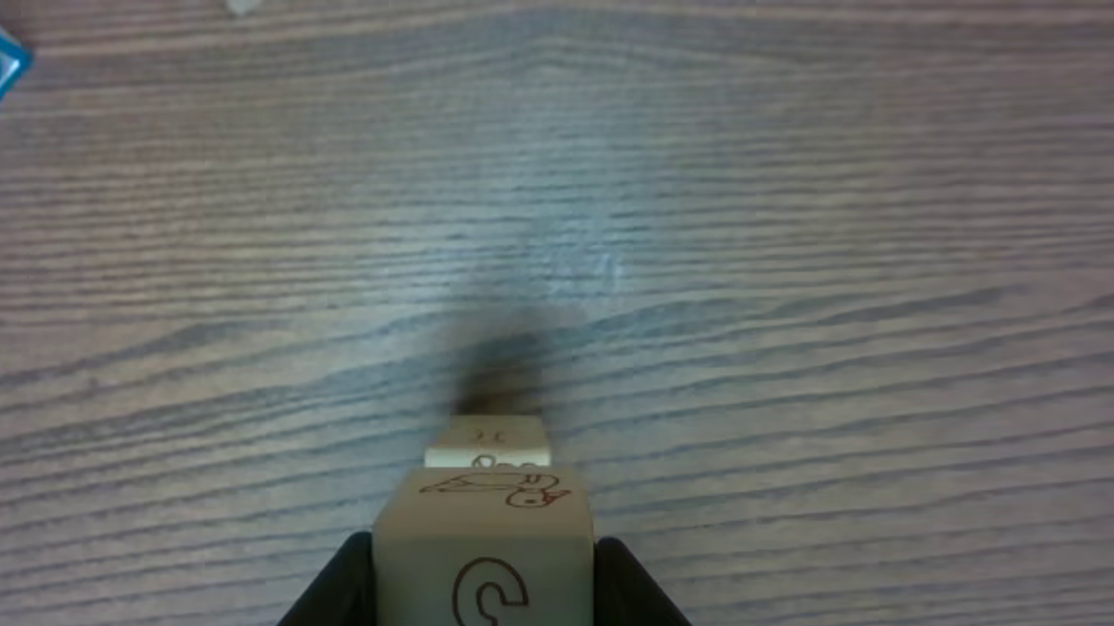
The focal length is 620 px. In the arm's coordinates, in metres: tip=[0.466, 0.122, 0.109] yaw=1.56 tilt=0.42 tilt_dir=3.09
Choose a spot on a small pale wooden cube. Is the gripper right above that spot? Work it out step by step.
Small pale wooden cube: pixel (483, 529)
Where the gripper would land: (504, 569)
Error right in the image ~ -0.002 m
Error up in the image ~ 0.011 m
Image right, in the arm's axes = (cos(yaw), sin(yaw)) = (cos(1.56), sin(1.56)) = (0.011, 1.000)
Image up, in the arm's axes = (-sin(yaw), cos(yaw)) = (-1.000, 0.011)
Move = error right * image right + error up * image up = -0.002 * (0.011, 1.000) + 0.011 * (-1.000, 0.011) = (-0.011, -0.002) m
Goal = tip + move = (0.466, 0.122) + (-0.011, -0.002) = (0.455, 0.120) m
Length of the move = sqrt((-0.011)**2 + (-0.002)**2) = 0.011 m
Lined up (within 0.02 m)? 0.011 < 0.02, so yes
